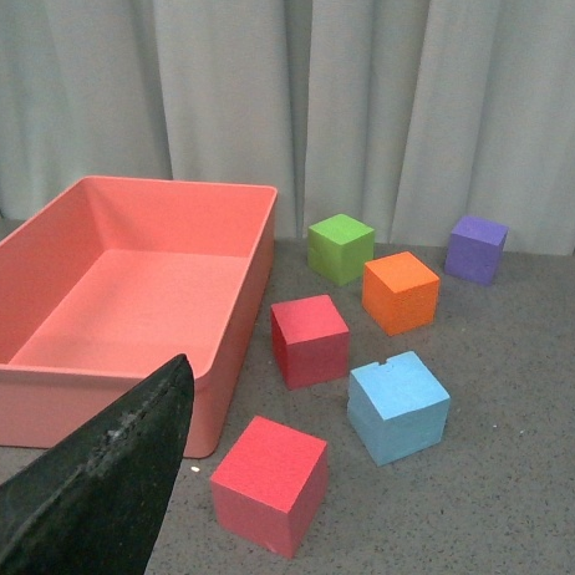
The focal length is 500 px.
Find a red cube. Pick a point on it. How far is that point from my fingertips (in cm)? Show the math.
Where the fingertips would meet: pixel (401, 373), depth ≈ 10.2 cm
Red cube: pixel (270, 478), depth ≈ 32.7 cm
Forward = object depth − fingertip depth = 32.7 − 10.2 = 22.5 cm
Right of the fingertips ≈ -6.4 cm
Down from the fingertips ≈ 11.0 cm
Distance = √(forward² + right² + down²) = √(22.5² + (-6.4)² + 11.0²) = 25.8 cm
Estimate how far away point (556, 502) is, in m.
0.390
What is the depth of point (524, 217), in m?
0.684
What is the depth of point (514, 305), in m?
0.610
